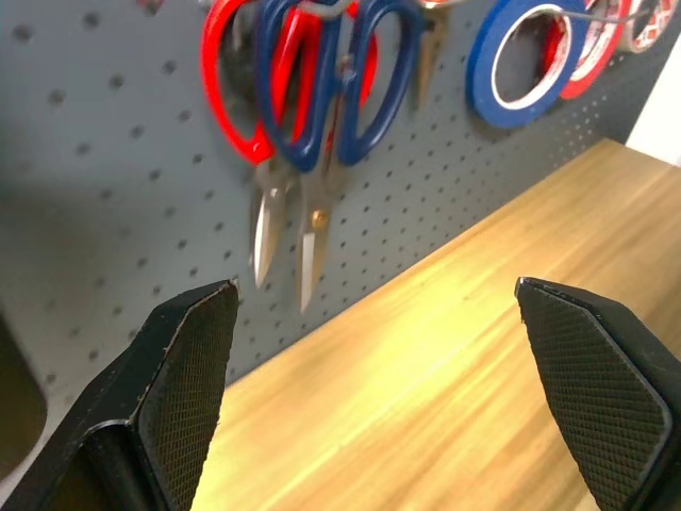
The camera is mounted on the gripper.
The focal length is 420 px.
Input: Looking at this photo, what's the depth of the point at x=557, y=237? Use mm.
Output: ~472 mm
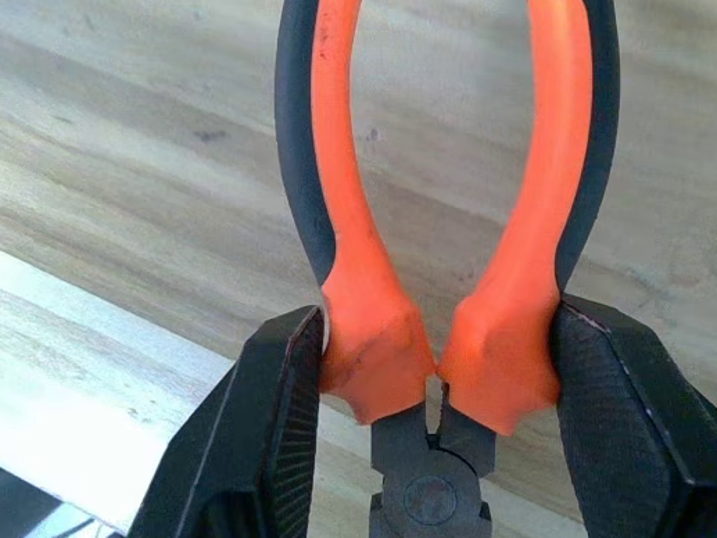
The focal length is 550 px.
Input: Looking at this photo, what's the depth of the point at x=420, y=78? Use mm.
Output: ~136 mm
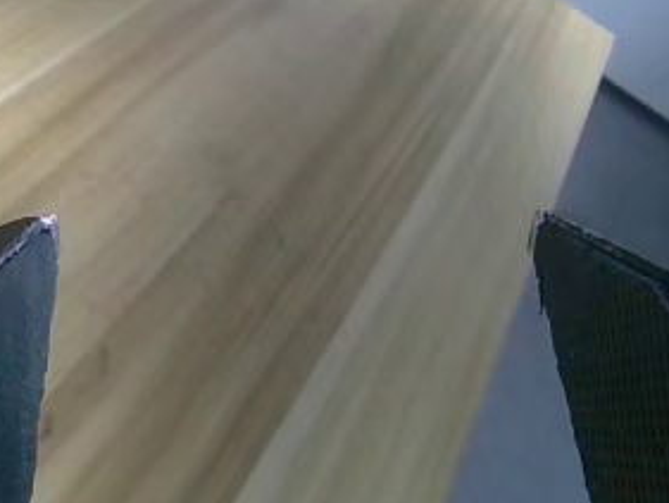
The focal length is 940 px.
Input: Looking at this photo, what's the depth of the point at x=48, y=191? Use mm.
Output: ~302 mm
